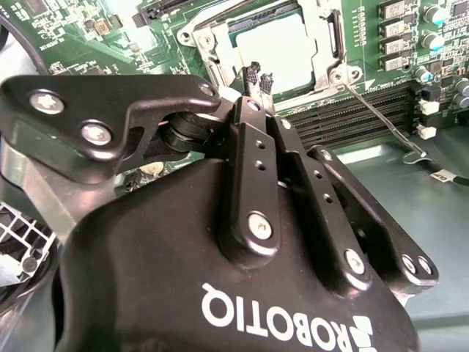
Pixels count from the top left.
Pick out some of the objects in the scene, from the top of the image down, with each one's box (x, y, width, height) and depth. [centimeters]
green motherboard: [0, 0, 469, 147]; 17.7 cm
black cable: [0, 12, 49, 63]; 16.6 cm
silver capacitor: [455, 78, 14, 19]; 18.3 cm
silver capacitor: [454, 94, 15, 15]; 18.7 cm
black cable: [418, 160, 51, 26]; 19.2 cm

